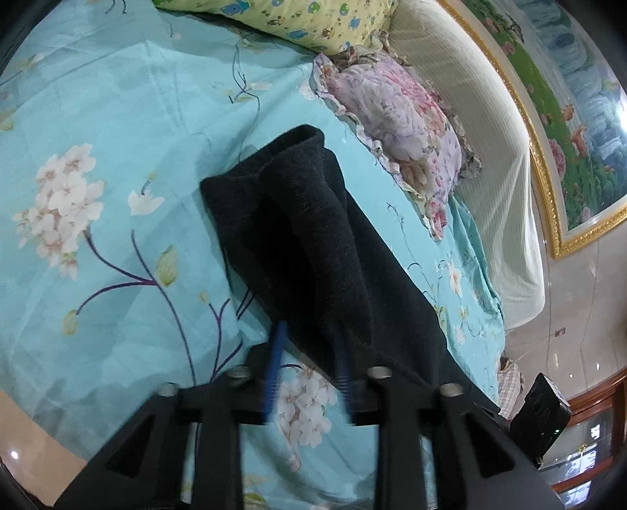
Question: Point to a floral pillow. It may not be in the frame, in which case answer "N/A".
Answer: column 403, row 126

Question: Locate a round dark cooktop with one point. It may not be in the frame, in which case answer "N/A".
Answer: N/A

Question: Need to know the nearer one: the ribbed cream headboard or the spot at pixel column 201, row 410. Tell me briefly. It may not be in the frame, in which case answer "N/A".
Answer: The spot at pixel column 201, row 410, it seems.

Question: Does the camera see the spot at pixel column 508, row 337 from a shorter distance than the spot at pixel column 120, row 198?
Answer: No

